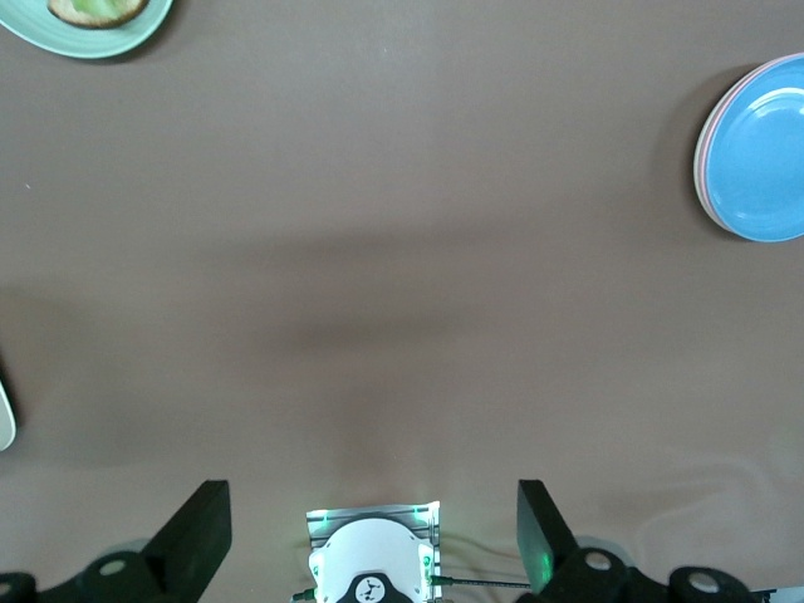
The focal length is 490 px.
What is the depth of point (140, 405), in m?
0.620
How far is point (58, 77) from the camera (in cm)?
48.2
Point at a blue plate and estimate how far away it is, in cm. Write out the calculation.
Pixel: (769, 150)
Opposite edges: (748, 74), (748, 239)
Size in the image = 239 − 74 = 165 px
True size ≈ 18.6 cm
Distance from the camera = focal length × true size ÷ size in the image = 490 × 18.6 ÷ 165 = 55.2 cm
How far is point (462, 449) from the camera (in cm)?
68.6
